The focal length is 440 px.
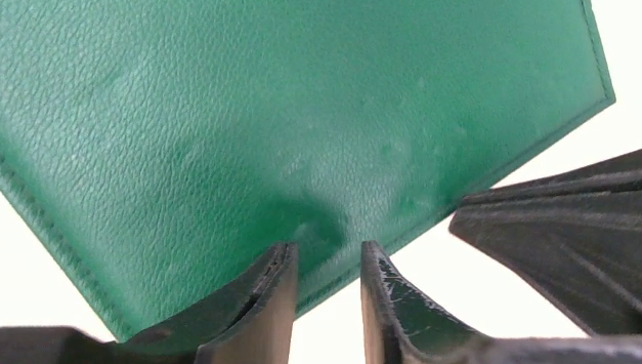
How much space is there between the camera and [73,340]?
0.038 metres

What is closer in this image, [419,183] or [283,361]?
[283,361]

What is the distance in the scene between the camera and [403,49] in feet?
0.505

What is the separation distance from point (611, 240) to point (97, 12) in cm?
16.0

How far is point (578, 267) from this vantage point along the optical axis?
0.136 metres

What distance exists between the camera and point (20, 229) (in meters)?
0.206

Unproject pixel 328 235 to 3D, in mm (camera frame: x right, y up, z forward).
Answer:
(3, -19, 156)

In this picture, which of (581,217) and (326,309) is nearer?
(581,217)

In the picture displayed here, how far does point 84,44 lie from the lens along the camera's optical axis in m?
0.125

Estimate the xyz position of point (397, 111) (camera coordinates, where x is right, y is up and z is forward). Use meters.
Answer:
(0.028, 0.025, 0.157)

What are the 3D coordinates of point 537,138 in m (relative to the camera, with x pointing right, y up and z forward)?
(0.091, 0.018, 0.179)

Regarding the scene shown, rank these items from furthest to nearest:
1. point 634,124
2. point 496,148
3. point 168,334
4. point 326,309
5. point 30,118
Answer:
point 634,124, point 326,309, point 496,148, point 30,118, point 168,334

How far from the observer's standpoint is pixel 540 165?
0.981 feet

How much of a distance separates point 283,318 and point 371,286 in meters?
0.032

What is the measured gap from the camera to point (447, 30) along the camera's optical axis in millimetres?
158

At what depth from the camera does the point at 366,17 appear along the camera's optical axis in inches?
5.82

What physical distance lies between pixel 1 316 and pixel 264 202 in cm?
15.1

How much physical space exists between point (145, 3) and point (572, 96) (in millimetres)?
168

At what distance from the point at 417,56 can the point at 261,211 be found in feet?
0.255

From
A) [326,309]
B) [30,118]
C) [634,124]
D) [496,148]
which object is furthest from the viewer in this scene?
[634,124]

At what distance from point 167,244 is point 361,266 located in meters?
0.061

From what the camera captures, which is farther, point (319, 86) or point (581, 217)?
point (319, 86)

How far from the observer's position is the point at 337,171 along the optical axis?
6.04 inches
